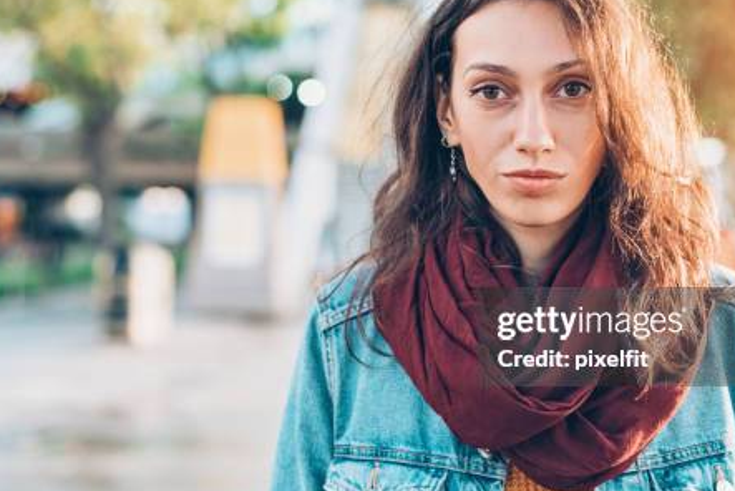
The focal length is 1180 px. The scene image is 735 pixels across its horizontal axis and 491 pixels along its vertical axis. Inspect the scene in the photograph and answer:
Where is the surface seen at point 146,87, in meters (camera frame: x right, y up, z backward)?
(-6.16, 4.43, -32.93)

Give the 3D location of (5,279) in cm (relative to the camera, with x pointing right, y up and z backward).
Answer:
(-675, -63, -2211)

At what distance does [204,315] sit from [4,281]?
667 centimetres

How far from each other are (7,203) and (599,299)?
33.3 metres

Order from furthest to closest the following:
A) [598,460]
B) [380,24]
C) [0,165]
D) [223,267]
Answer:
[0,165] → [380,24] → [223,267] → [598,460]

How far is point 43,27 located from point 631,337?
58.5ft

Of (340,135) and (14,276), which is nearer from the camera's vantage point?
(340,135)

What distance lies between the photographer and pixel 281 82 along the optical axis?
3400 cm

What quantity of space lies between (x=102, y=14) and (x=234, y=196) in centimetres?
419

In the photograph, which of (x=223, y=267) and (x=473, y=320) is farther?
(x=223, y=267)

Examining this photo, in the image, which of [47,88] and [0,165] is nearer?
[47,88]

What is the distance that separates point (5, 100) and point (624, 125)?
1445 inches

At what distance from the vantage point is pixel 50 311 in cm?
1897

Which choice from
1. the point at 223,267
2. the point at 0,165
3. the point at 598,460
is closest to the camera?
the point at 598,460

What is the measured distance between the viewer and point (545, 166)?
1.73 meters

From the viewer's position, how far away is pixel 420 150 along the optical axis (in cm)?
196

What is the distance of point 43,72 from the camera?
20.3 meters

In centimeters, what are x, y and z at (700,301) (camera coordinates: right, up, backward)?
(52, -9, -183)

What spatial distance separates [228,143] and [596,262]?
15.5 meters

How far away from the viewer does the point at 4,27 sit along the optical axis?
736 inches

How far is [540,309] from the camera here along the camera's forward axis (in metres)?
1.79

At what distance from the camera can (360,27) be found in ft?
64.8

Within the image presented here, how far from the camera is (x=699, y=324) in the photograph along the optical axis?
1.83 m
